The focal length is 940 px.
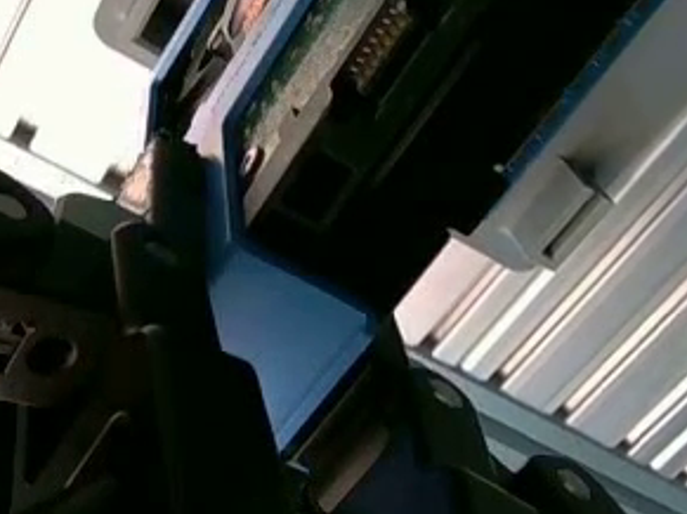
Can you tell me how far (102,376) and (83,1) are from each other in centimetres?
26.4

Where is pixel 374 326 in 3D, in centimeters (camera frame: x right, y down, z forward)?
(0.4, 1.0, 13.0)

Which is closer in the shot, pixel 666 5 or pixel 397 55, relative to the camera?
pixel 397 55

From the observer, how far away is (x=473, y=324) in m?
0.424

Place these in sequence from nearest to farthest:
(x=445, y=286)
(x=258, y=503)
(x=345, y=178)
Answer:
(x=258, y=503) → (x=345, y=178) → (x=445, y=286)

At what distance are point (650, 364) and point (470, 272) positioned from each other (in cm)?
10.1

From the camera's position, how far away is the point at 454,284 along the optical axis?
413mm

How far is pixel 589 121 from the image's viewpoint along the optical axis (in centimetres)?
37.8

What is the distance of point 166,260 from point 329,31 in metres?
0.043

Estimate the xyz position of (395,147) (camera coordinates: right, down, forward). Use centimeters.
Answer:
(0.6, -1.3, 12.0)

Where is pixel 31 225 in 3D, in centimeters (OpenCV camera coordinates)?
(-3.6, -0.4, 10.4)

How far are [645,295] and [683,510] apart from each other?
0.449 feet

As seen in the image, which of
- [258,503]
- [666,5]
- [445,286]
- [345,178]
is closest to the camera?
[258,503]

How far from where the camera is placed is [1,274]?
0.328ft

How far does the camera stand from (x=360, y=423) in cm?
12.8

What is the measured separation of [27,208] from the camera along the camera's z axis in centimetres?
10.6

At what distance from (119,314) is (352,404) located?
4.3 cm

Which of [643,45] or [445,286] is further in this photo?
[445,286]

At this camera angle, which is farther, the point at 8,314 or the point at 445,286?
the point at 445,286

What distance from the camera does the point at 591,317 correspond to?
1.415 ft

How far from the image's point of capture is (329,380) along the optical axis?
0.133 m

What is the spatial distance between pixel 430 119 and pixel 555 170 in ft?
0.901

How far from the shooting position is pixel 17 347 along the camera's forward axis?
0.335 ft
